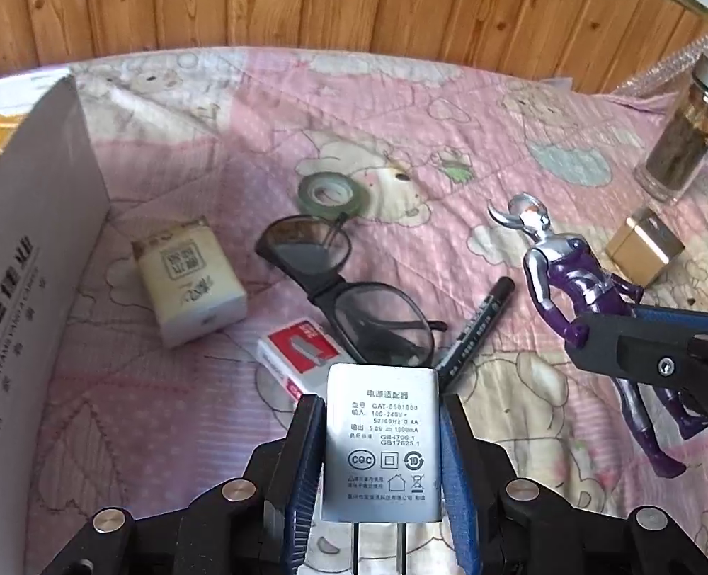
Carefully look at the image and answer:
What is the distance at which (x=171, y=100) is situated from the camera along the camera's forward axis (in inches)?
15.52

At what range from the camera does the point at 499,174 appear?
1.255ft

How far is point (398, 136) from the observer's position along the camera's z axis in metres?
0.393

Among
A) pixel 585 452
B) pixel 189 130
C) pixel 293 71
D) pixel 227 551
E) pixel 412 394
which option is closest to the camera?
pixel 227 551

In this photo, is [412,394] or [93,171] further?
[93,171]

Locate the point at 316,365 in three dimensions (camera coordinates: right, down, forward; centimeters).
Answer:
(-1.9, 4.0, 22.2)

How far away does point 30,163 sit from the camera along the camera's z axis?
0.175m

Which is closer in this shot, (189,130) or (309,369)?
(309,369)

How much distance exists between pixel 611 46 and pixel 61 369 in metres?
0.743

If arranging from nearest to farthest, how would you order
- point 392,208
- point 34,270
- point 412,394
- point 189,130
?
point 412,394, point 34,270, point 392,208, point 189,130

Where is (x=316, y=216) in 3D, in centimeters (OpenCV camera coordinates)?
(-2.7, -5.0, 30.7)

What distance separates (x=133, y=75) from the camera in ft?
1.383

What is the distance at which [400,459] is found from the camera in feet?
0.342

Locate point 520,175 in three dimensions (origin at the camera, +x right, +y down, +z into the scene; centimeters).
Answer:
(15.6, -10.7, 38.5)

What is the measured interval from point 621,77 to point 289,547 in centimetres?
74.3

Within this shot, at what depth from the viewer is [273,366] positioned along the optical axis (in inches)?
8.67

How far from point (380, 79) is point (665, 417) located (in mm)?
441

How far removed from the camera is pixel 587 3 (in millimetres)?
441

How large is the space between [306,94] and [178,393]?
0.325m

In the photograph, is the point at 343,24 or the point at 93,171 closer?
the point at 93,171

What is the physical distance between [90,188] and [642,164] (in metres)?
0.562

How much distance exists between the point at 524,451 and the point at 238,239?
0.228 metres

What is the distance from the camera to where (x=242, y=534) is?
0.072 meters
